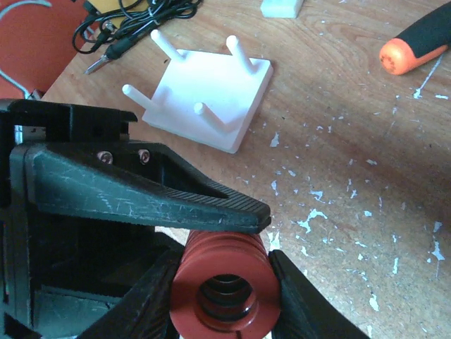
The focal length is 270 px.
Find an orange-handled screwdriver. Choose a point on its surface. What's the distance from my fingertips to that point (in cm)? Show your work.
Where the fingertips would meet: at (225, 262), depth ≈ 9.6 cm
Orange-handled screwdriver: at (426, 39), depth ≈ 23.6 cm
Ahead = object depth - fingertip depth = 23.6 - 9.6 = 14.0 cm
Right of the fingertips ≈ 17.6 cm
Down from the fingertips ≈ -14.5 cm
Distance = sqrt(ahead^2 + right^2 + down^2) = sqrt(14.0^2 + 17.6^2 + (-14.5)^2) = 26.8 cm
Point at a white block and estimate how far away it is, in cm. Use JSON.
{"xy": [204, 105], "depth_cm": 28.1}
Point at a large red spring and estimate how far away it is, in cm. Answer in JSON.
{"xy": [226, 292], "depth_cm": 8.4}
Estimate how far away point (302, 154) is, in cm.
29.2
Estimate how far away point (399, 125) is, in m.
0.259
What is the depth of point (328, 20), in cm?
32.6
